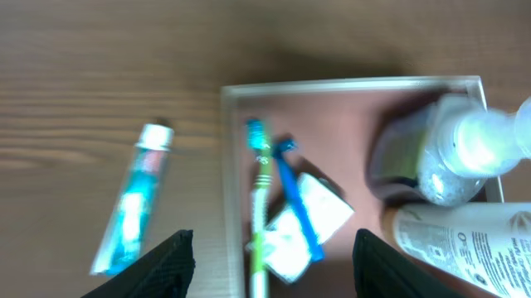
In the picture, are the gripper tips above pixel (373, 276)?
yep
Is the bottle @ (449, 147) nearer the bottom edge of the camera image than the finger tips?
nope
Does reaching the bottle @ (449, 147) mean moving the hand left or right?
right
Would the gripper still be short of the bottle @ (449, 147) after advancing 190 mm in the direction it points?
nope
